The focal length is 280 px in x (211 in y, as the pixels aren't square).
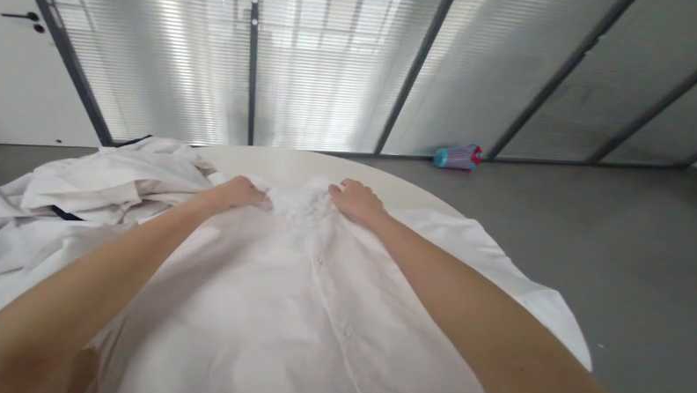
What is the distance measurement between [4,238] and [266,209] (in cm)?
38.4

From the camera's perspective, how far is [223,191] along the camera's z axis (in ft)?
1.06

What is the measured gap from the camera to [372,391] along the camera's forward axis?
255mm

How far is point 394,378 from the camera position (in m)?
0.27

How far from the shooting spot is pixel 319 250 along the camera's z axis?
39.7 centimetres

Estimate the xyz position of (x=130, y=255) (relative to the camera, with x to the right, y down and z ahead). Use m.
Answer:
(-0.195, 0.070, 0.212)

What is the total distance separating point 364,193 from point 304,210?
3.97 inches

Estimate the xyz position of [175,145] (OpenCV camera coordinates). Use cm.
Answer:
(-34.3, -13.8, 50.5)

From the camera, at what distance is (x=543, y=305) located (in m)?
0.41

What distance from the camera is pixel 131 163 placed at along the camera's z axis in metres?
0.37

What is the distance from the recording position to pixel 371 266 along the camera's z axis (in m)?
0.39

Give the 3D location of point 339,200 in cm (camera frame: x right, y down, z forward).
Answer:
(-1.7, 0.9, 47.1)

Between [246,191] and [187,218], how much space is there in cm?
11.3

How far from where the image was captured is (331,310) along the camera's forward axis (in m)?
0.32

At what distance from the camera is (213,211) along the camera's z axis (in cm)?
31.1

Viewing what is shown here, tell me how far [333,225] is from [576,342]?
1.128ft
